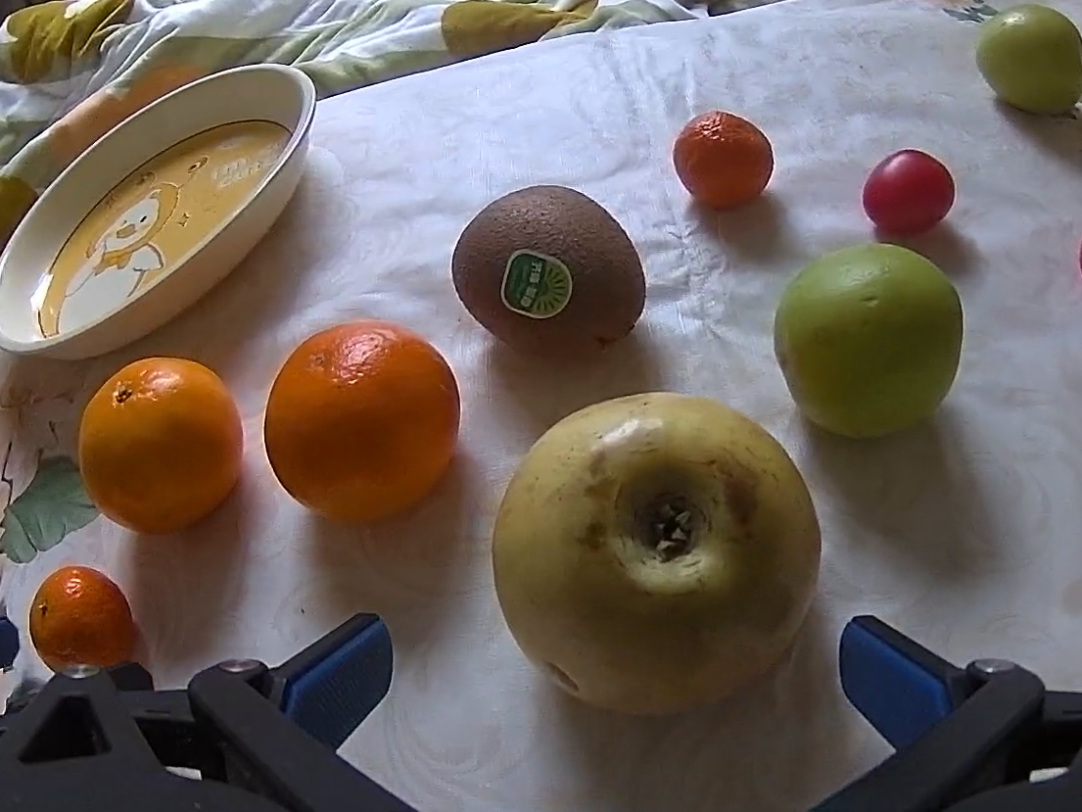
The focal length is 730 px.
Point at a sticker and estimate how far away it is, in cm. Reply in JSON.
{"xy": [539, 287], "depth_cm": 19.9}
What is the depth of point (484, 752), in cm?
16.6
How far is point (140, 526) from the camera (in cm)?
19.3
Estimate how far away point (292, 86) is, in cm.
30.0
